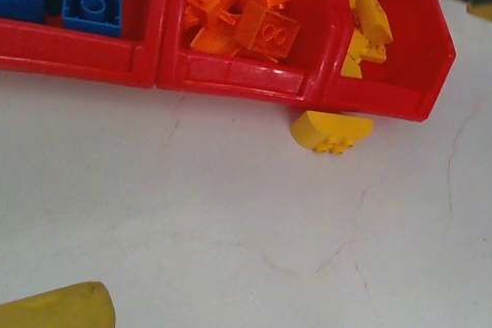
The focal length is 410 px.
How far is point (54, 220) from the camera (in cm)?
23.5
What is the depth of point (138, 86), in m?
0.26
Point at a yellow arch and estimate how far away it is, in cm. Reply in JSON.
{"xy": [330, 132], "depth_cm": 31.6}
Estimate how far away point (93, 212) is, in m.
0.25
